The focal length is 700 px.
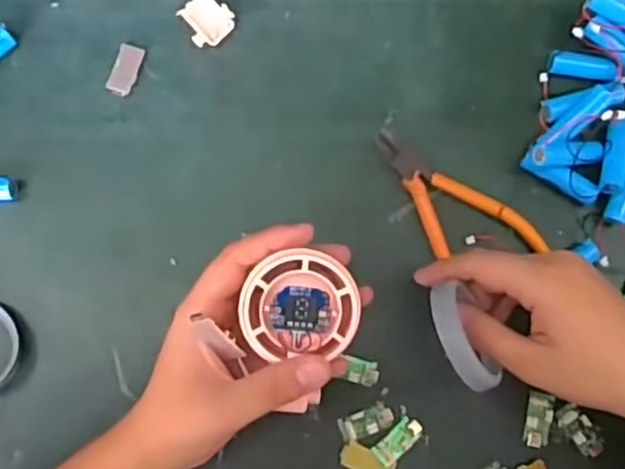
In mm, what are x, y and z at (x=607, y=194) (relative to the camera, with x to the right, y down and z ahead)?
(180, -24, 426)

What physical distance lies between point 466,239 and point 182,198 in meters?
0.176

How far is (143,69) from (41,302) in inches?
6.13

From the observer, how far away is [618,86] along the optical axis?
0.429 meters

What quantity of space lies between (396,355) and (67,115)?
249mm

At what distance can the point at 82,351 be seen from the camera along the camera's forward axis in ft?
1.375

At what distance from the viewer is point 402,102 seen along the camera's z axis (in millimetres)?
443

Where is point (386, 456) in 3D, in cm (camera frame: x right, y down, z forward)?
(4.3, 13.0, 40.5)

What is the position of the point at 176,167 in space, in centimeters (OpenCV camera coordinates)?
(-8.4, -4.1, 43.4)

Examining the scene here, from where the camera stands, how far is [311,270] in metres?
0.333

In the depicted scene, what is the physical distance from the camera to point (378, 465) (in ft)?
1.325

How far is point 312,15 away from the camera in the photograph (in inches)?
17.51

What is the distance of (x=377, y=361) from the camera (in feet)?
1.374

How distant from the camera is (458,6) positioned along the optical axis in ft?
1.474

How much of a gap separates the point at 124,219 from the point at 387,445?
0.208 meters

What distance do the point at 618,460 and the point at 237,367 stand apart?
23.4 cm

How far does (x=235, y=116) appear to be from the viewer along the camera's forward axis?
0.440 metres

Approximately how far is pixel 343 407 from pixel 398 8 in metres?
0.252
